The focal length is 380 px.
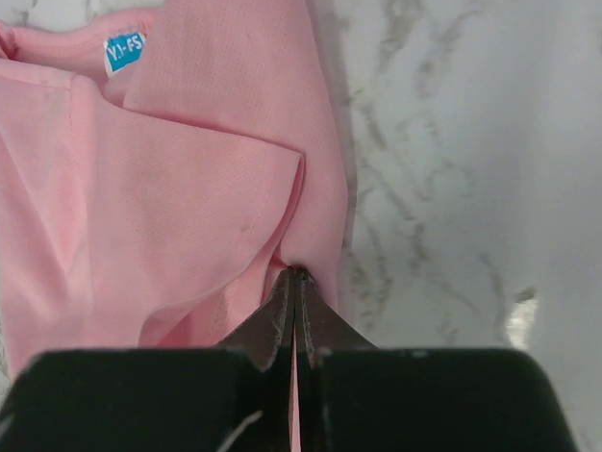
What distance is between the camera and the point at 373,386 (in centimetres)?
3.2

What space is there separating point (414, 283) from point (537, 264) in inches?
1.54

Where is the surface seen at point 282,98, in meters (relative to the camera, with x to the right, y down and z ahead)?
(-0.007, -0.048, 0.141)

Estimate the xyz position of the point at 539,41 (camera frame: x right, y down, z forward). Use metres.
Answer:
(0.072, -0.056, 0.112)

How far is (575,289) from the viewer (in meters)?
0.116

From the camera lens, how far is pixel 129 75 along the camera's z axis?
17.4 cm

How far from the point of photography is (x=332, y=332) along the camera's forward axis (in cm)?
8.6

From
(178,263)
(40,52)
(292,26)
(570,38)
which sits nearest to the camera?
(570,38)

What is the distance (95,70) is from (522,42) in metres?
0.189

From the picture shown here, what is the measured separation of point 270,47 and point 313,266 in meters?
0.084

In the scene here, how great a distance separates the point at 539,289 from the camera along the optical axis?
0.120 m

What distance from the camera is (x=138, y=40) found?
173 millimetres

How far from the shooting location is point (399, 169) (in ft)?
0.439

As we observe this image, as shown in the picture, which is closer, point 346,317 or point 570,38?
point 570,38

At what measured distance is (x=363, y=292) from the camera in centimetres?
14.4

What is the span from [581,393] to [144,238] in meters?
0.173

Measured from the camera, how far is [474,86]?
121 mm

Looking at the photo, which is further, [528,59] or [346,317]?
[346,317]

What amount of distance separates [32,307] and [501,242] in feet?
0.842

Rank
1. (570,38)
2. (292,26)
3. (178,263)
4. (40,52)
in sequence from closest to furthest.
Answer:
1. (570,38)
2. (292,26)
3. (178,263)
4. (40,52)

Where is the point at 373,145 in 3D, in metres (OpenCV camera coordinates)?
(0.026, -0.029, 0.137)

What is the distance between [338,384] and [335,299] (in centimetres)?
11.8
